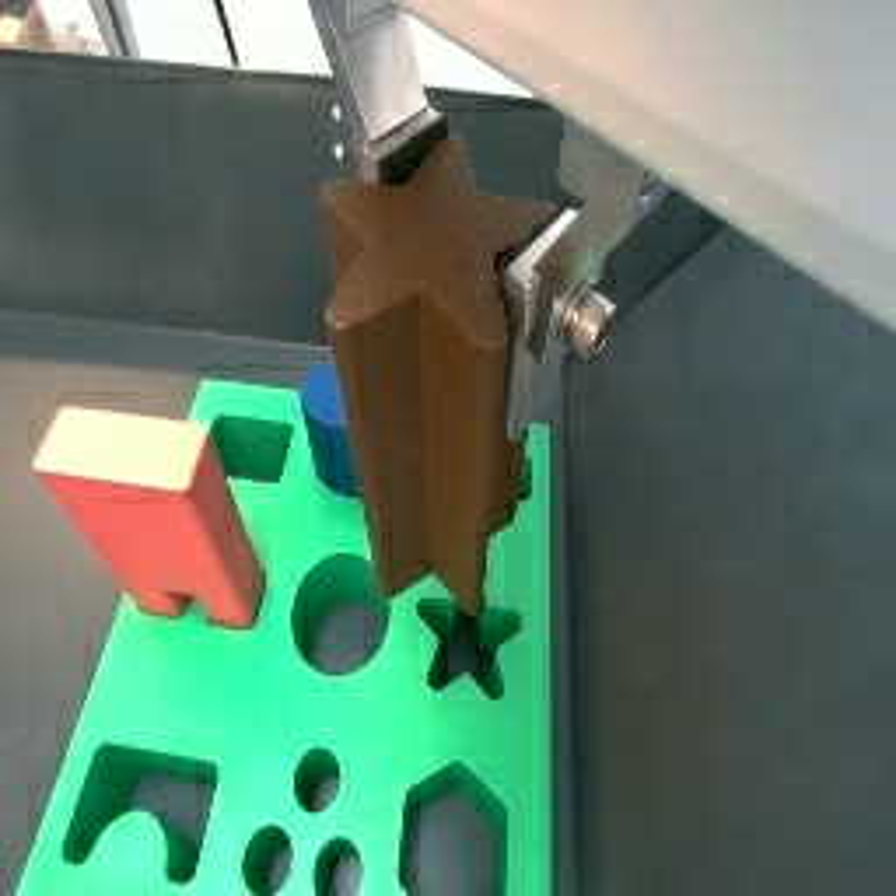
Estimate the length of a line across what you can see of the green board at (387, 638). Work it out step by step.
True span ≈ 23.1 cm
Endpoints: (110, 638), (551, 638)
Apparent span = 551 - 110 = 441 px
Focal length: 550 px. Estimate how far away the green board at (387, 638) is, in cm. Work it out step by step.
Depth = focal length * true span / apparent span = 550 * 23.1 / 441 = 28.8 cm
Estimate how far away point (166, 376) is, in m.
0.43
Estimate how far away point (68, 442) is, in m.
0.21
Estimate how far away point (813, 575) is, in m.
0.24
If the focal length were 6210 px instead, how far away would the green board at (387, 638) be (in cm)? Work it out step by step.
Depth = focal length * true span / apparent span = 6210 * 23.1 / 441 = 325.3 cm
